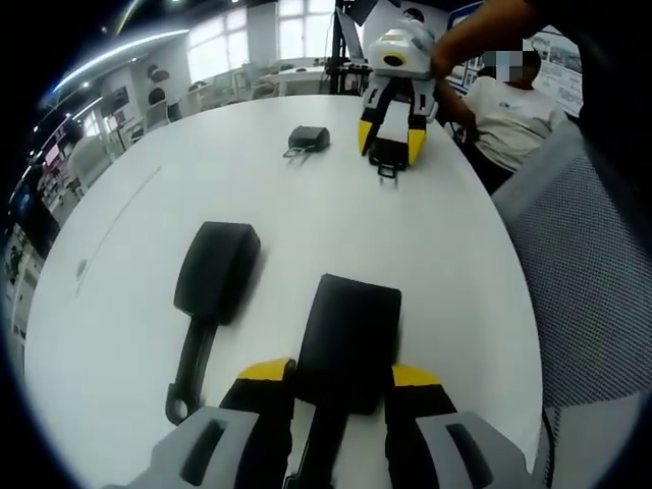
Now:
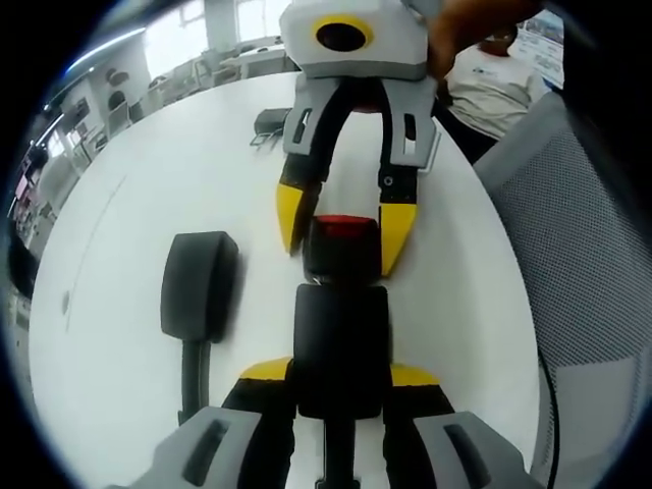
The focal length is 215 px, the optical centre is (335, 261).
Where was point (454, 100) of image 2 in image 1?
[481, 135]
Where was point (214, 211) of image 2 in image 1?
[242, 210]
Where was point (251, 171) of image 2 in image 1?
[281, 180]
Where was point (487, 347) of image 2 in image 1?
[490, 367]
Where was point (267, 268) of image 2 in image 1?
[284, 265]
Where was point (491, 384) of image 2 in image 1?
[491, 405]
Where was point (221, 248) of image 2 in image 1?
[245, 238]
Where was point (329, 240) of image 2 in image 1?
moved
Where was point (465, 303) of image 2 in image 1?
[470, 320]
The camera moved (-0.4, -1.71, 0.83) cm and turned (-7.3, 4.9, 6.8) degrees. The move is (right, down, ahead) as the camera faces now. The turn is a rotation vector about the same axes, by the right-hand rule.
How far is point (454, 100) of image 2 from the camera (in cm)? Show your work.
In image 1: (481, 135)
Lens distortion: too large to triangulate
Depth ~ 56.9 cm
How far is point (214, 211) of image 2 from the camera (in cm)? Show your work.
In image 1: (242, 210)
Lens distortion: too large to triangulate
Depth ~ 18.1 cm
